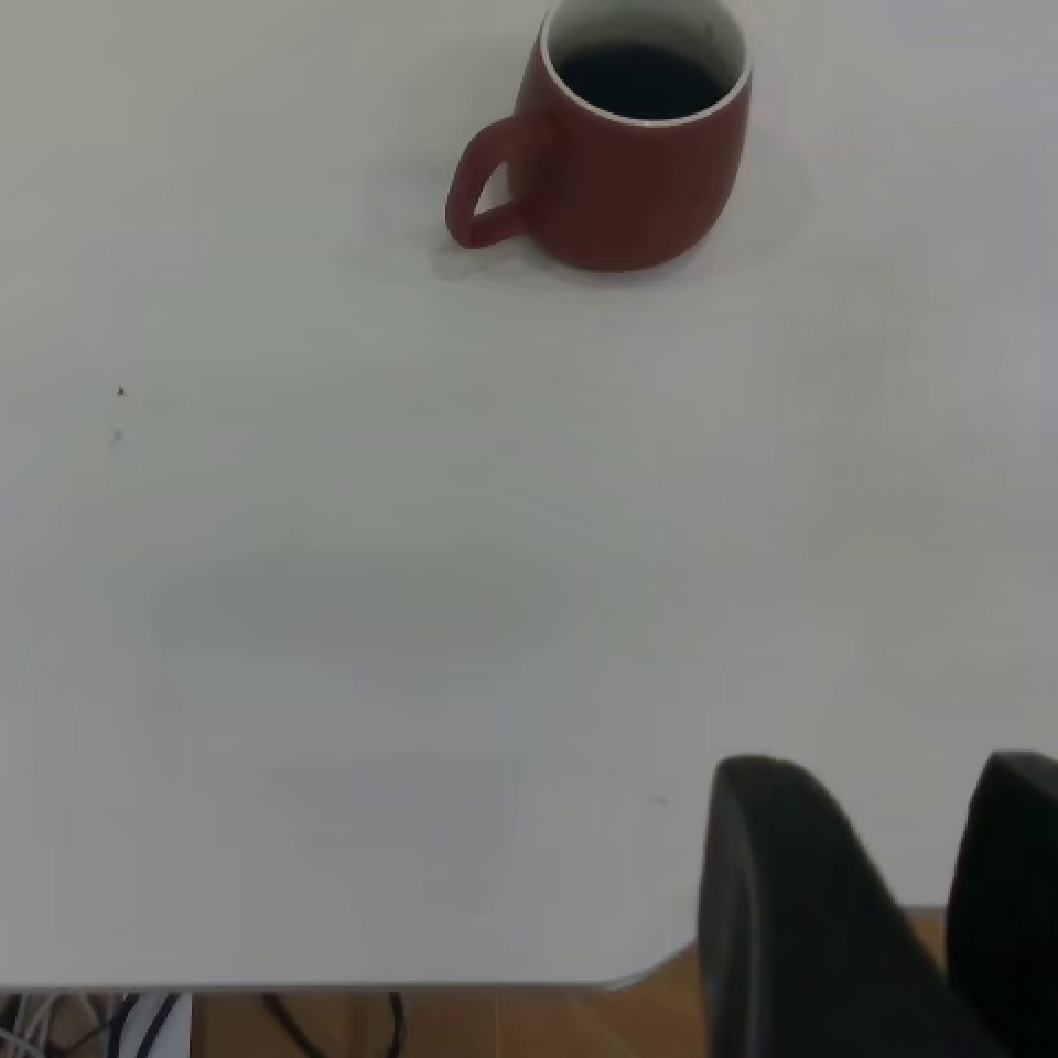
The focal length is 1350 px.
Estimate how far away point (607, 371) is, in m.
0.552
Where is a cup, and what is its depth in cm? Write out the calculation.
Location: (620, 177)
Endpoints: (514, 111), (740, 150)
Apparent size = √((740 − 514)² + (150 − 111)²) = 229 px
Real size ≈ 8.9 cm
Depth = focal length × real size ÷ apparent size = 1350 × 8.9 ÷ 229 = 52.5 cm
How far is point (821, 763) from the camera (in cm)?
47.7
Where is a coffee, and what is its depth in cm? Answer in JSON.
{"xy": [644, 82], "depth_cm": 54.2}
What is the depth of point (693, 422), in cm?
54.0
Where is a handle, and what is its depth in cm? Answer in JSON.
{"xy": [521, 133], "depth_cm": 50.8}
